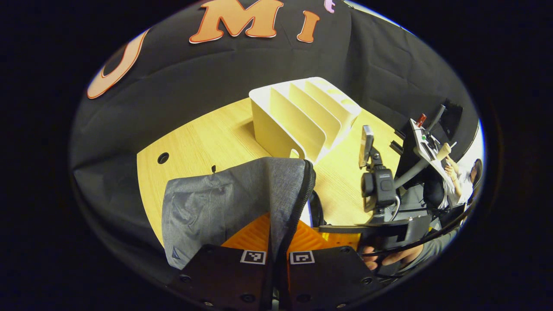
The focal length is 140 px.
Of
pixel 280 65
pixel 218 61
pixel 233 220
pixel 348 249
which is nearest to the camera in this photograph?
pixel 348 249

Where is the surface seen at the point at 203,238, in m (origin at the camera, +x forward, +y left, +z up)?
(0.241, 0.171, -0.218)

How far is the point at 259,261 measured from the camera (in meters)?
0.06

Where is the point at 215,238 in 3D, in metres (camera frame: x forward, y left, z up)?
(0.247, 0.141, -0.214)

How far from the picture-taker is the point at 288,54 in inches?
20.17

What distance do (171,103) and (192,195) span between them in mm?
429

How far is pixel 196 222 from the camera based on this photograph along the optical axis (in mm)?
264

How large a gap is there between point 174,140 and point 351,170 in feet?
2.42

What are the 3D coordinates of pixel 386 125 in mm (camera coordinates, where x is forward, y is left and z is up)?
(638, -683, 221)

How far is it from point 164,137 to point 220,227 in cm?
54.3

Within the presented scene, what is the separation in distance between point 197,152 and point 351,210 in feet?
1.88

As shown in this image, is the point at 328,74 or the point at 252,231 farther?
the point at 328,74

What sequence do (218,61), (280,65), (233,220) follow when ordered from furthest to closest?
(280,65) → (218,61) → (233,220)

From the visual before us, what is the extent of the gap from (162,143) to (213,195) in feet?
1.43

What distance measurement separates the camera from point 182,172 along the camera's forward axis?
39.8 cm

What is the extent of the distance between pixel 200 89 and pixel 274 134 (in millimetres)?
411

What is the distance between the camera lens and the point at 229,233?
260 millimetres

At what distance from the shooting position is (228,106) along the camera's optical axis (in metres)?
0.63

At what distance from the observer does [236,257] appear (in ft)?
0.19

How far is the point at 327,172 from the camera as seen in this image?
1.433ft

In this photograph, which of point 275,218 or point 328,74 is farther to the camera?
point 328,74

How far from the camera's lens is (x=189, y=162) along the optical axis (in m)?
0.42

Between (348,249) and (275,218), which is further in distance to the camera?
(275,218)
